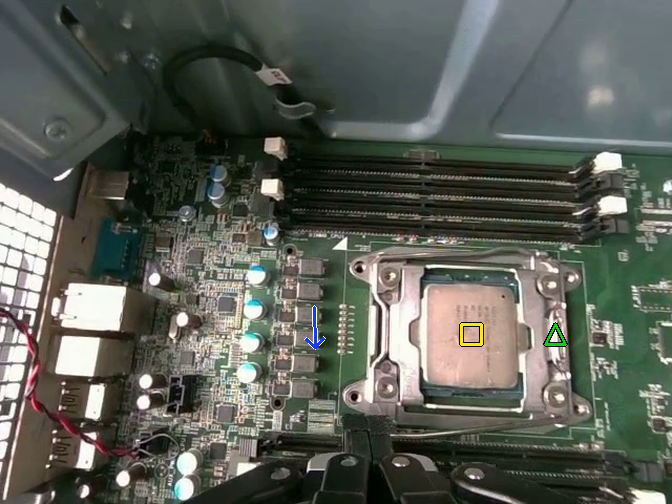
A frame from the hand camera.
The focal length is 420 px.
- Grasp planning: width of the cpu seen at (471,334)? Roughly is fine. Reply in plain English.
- Looks like 4 centimeters.
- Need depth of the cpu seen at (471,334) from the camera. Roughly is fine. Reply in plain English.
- Maybe 17 centimeters.
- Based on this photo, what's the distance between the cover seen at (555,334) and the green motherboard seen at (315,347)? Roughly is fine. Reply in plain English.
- 10 centimeters or so.
